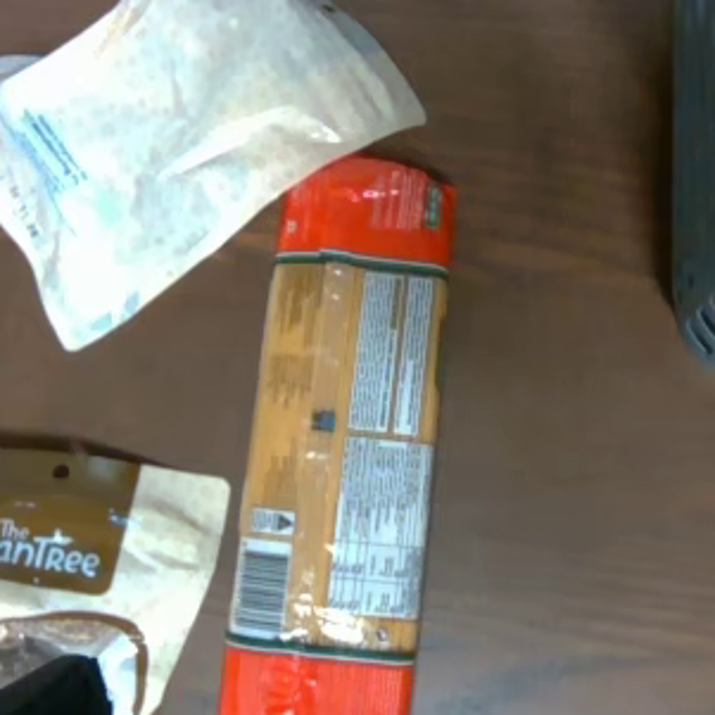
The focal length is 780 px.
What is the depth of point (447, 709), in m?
0.369
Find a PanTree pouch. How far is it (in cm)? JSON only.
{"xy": [55, 545], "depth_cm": 34.7}
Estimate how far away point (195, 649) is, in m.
0.374
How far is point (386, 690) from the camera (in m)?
0.344
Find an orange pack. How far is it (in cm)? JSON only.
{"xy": [319, 678], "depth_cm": 34.2}
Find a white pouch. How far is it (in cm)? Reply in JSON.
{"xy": [143, 134], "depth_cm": 36.3}
